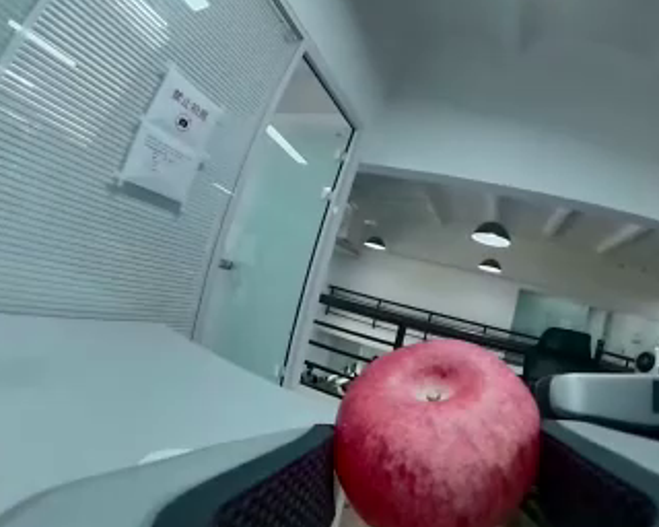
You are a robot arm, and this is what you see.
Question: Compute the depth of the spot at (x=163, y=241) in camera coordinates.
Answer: The spot at (x=163, y=241) has a depth from the camera of 1.40 m.

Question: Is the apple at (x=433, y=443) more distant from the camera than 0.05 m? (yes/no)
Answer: Yes.

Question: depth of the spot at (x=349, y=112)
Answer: The spot at (x=349, y=112) sits 2.35 m from the camera.

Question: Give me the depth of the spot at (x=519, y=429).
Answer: Relative to the camera, the spot at (x=519, y=429) sits at a depth of 0.07 m.

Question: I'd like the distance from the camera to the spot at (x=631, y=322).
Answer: By my estimate, the spot at (x=631, y=322) is 3.58 m from the camera.

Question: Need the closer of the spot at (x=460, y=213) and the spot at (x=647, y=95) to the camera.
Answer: Of the spot at (x=647, y=95) and the spot at (x=460, y=213), the one nearer the lens is the spot at (x=647, y=95).

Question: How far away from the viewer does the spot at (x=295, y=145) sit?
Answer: The camera sees the spot at (x=295, y=145) at a depth of 2.10 m.

